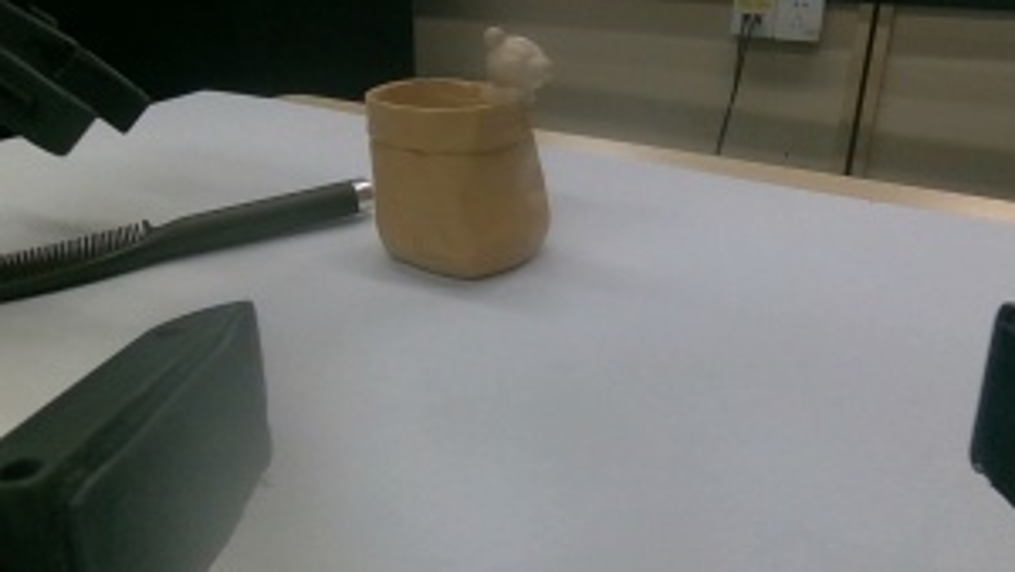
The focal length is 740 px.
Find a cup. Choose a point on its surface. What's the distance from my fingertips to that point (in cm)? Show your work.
Where the fingertips would meet: at (608, 319), depth ≈ 11.2 cm
Cup: at (465, 208), depth ≈ 32.3 cm
Ahead = object depth − fingertip depth = 32.3 − 11.2 = 21.1 cm
Right of the fingertips ≈ -4.6 cm
Down from the fingertips ≈ -3.7 cm
Distance = √(ahead² + right² + down²) = √(21.1² + (-4.6)² + (-3.7)²) = 21.9 cm
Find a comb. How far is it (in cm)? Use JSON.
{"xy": [1, 279], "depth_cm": 32.4}
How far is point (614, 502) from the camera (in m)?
0.21
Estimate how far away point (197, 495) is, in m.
0.07
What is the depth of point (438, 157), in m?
0.32
